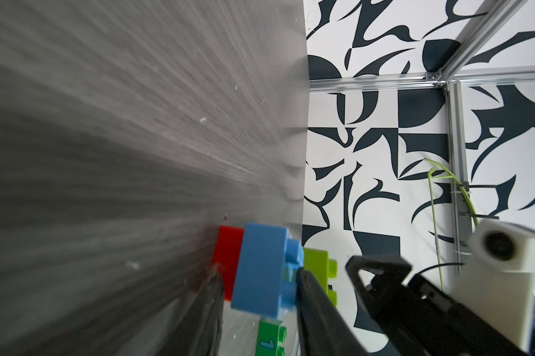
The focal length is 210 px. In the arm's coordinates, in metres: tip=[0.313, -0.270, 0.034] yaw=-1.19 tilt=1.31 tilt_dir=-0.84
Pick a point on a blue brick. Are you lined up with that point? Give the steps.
Blue brick: pixel (260, 270)
Going straight down, the gripper lands at: (232, 279)
Error right in the image: about -0.007 m (measured parallel to the ground, though from here the point appears right of the landing spot)
Error up in the image: about 0.012 m
Image right, in the arm's axes = (cos(yaw), sin(yaw)) = (cos(-1.19), sin(-1.19)) = (0.372, -0.928)
Image up, in the arm's axes = (-sin(yaw), cos(yaw)) = (0.928, 0.372)
Move = error right * image right + error up * image up = -0.007 * (0.372, -0.928) + 0.012 * (0.928, 0.372) = (0.009, 0.011) m
New position = tip + move = (0.313, -0.270) + (0.009, 0.011) = (0.322, -0.259) m
Length of the move = sqrt(0.009^2 + 0.011^2) = 0.014 m
Lined up (within 0.02 m)? 0.014 < 0.02, so yes
